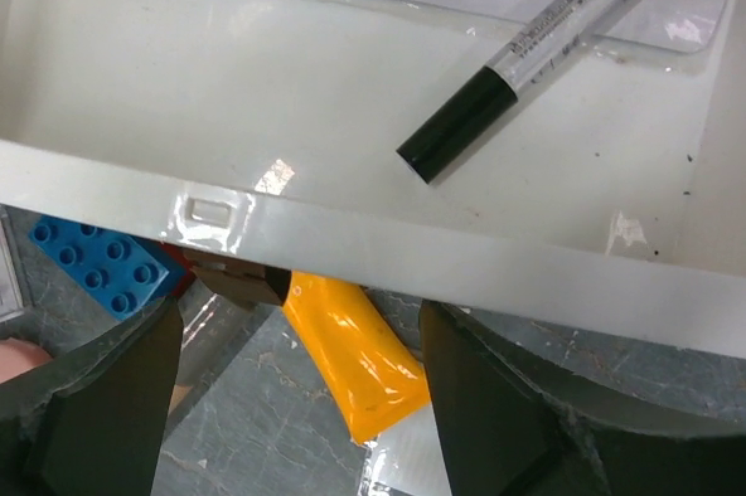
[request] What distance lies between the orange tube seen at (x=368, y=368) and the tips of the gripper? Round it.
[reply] 10 cm
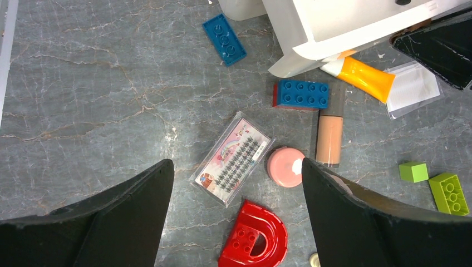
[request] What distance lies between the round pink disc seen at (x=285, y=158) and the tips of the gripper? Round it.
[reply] 19 cm
